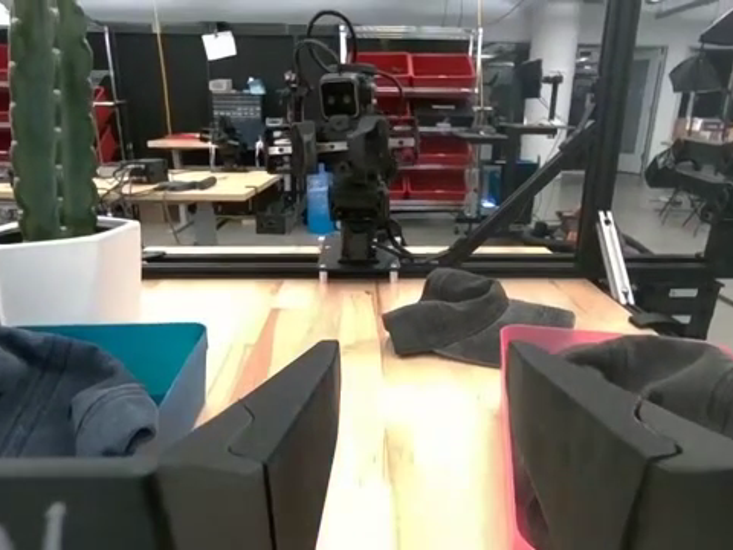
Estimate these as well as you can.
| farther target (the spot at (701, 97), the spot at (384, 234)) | spot at (701, 97) |
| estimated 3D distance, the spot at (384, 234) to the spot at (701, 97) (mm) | 3822 |
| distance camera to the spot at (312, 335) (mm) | 594 |
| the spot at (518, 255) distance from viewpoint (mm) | 840 |
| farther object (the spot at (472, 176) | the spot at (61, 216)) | spot at (472, 176) |
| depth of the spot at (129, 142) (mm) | 3815 |
